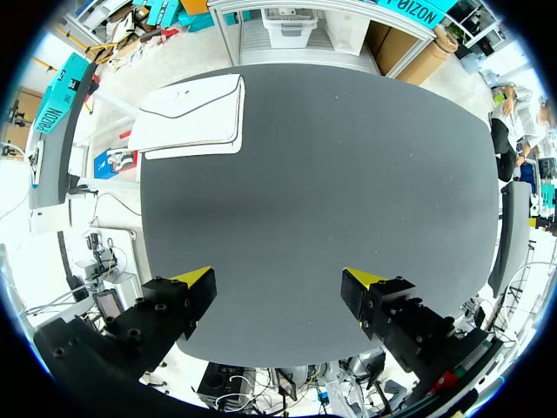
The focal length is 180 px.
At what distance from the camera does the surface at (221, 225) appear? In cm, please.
31.6 cm.
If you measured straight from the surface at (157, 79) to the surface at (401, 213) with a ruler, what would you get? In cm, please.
183.0 cm.
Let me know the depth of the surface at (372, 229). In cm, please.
31.6 cm.
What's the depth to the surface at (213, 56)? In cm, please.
101.6 cm.
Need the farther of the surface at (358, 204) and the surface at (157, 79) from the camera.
The surface at (157, 79).
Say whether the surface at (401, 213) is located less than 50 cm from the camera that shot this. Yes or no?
Yes.
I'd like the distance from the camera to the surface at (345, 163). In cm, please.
31.2 cm.
